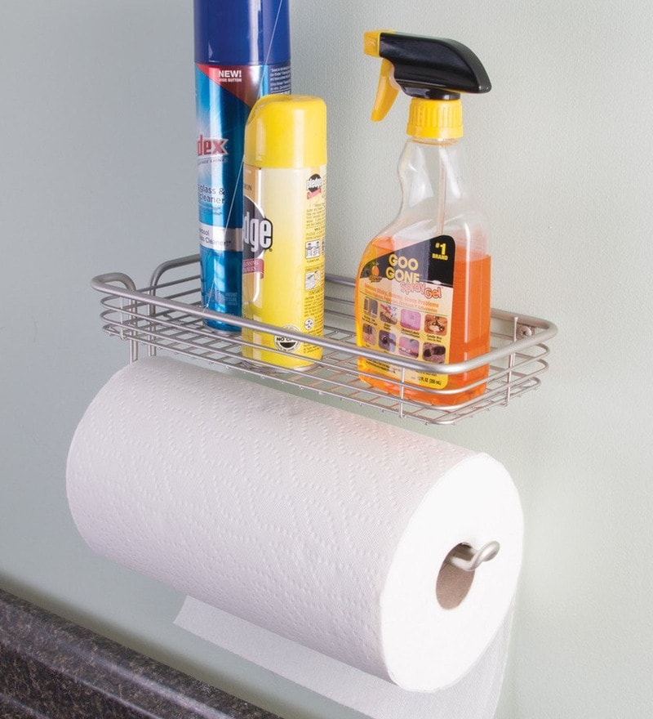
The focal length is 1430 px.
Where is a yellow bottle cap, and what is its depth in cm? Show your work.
Location: (286, 132)
Edges: (245, 143), (326, 121)
Apparent span = √((326 - 245)² + (143 - 121)²) = 84 px
Physical span ≈ 5.2 cm
Depth = focal length · physical span / apparent span = 1430 · 5.2 / 84 = 88.5 cm
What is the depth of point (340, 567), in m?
0.846
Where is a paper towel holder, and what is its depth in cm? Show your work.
Location: (339, 359)
Edges: (104, 307), (538, 382)
Apparent span = √((538 - 104)² + (382 - 307)²) = 440 px
Physical span ≈ 29.7 cm
Depth = focal length · physical span / apparent span = 1430 · 29.7 / 440 = 96.5 cm
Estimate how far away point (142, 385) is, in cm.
97.8
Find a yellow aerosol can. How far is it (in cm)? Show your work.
Location: (284, 227)
Edges: (282, 364), (286, 95)
Apparent span = √((286 - 282)² + (364 - 95)²) = 269 px
Physical span ≈ 17.3 cm
Depth = focal length · physical span / apparent span = 1430 · 17.3 / 269 = 92.0 cm
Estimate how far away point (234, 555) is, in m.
0.898
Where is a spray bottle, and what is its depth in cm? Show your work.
Location: (427, 230)
Edges: (427, 37), (427, 400)
Apparent span = 400 - 37 = 363 px
Physical span ≈ 22.0 cm
Depth = focal length · physical span / apparent span = 1430 · 22.0 / 363 = 86.7 cm
